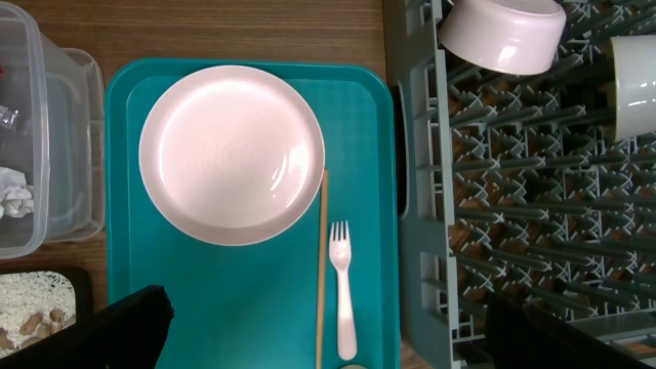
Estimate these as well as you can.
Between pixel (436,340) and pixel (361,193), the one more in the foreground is pixel (436,340).
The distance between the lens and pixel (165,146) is 34.5 cm.
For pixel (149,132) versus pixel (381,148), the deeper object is pixel (381,148).
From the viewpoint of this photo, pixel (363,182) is 38.8 cm away.
